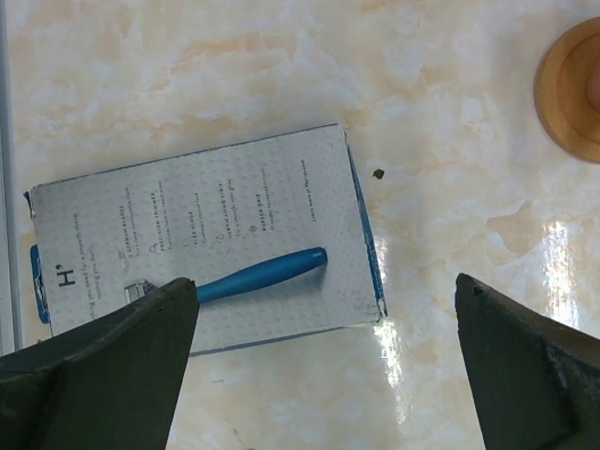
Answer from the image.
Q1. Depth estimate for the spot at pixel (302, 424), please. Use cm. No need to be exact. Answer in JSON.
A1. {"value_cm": 28}

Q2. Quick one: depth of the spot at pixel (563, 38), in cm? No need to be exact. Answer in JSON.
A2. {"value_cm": 26}

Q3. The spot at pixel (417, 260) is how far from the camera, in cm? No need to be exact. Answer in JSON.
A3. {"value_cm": 27}

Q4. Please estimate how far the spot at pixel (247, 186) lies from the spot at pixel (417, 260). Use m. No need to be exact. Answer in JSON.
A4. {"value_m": 0.11}

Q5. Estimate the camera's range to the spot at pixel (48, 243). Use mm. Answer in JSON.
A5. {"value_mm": 262}

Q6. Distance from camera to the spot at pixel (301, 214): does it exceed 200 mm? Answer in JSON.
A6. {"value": true}

